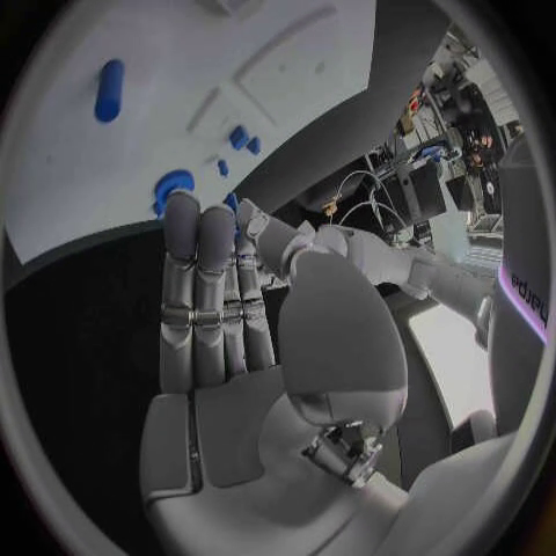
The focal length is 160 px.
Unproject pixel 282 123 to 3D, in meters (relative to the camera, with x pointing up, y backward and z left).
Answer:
(0.188, -0.193, -0.013)

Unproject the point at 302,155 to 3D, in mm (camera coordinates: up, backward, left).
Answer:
(242, -337, -73)

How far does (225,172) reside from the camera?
0.649ft

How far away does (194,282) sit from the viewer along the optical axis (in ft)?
0.27

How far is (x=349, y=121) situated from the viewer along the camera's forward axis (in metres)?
0.25

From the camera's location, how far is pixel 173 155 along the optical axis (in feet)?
0.48

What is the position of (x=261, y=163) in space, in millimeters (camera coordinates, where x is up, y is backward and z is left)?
(194, -298, 26)

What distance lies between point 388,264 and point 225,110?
1.278 feet

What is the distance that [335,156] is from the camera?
1.387ft

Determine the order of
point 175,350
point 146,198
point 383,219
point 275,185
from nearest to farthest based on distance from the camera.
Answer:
point 175,350, point 146,198, point 275,185, point 383,219

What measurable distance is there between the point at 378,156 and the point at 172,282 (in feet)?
7.25

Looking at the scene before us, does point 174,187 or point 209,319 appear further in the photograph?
point 174,187

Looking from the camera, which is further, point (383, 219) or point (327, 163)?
point (383, 219)

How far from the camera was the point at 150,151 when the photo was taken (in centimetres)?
11.5

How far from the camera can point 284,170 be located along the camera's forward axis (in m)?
0.38

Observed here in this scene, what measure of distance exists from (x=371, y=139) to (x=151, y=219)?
0.62 metres

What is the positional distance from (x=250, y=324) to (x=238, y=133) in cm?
17.8

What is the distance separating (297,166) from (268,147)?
174 millimetres

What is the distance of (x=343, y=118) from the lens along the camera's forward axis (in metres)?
0.24

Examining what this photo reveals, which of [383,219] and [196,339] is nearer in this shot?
[196,339]

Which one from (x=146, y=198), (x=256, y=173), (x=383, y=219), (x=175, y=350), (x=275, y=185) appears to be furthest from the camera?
(x=383, y=219)

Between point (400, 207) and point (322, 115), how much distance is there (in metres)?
1.16

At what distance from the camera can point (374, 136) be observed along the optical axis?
1.148ft
